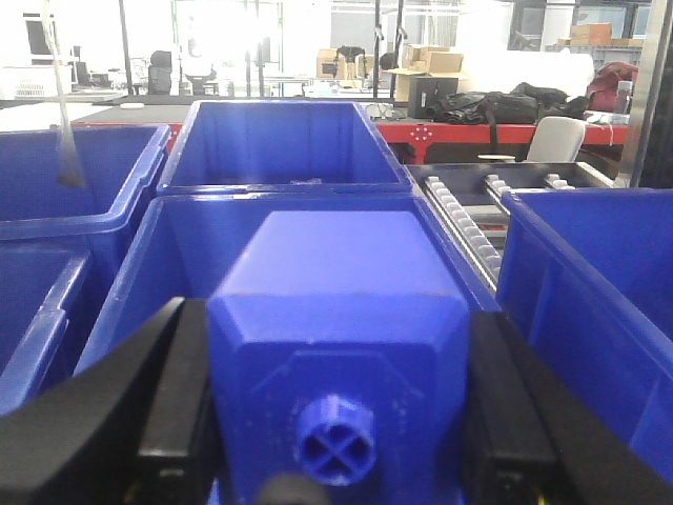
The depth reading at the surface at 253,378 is 8 cm.
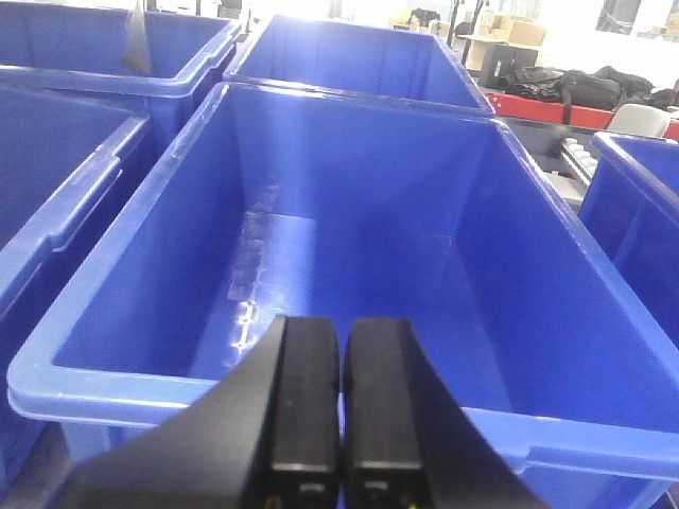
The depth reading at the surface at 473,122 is 62 cm.
